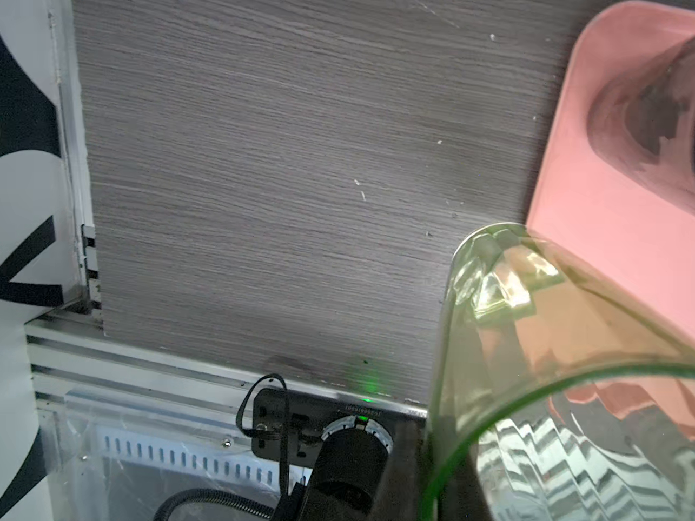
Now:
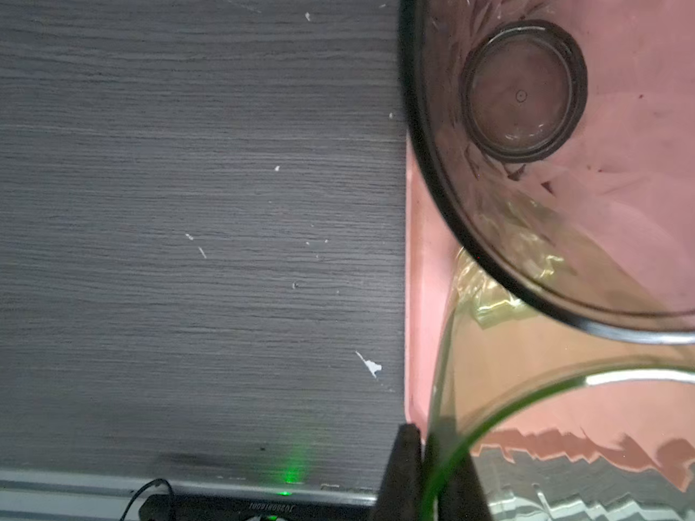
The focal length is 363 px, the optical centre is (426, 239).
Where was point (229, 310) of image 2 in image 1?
[370, 244]
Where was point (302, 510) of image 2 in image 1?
[387, 416]
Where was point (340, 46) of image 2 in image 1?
[510, 62]
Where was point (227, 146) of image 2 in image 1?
[406, 119]
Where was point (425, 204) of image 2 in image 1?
[545, 187]
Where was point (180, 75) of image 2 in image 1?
[386, 60]
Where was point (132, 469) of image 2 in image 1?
[250, 364]
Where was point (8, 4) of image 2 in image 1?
out of view
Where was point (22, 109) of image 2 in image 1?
[255, 63]
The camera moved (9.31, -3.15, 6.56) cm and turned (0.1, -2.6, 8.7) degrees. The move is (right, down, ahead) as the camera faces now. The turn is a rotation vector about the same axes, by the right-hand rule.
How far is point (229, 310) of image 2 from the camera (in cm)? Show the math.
Match in image 1: (370, 244)
Lens distortion: small
With the camera's turn undone = (370, 244) rotated by (-0.1, 2.6, -8.7) degrees = (388, 252)
Shift in x = 388 - 229 = 159 px
Pixels from centre = 388 - 426 = -38 px
Depth = (focal length × move right - pixels from centre × move ahead) / shift = (363 × 9.31 - (-38) × 6.56) / 159 = (3379.53 - (-249.28)) / 159 = 3628.81 / 159 = 22.8 cm
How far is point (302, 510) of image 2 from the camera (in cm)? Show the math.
Match in image 1: (387, 416)
Lens distortion: small, but non-square pixels can throw off triangulation
Estimated depth ≈ 26.9 cm
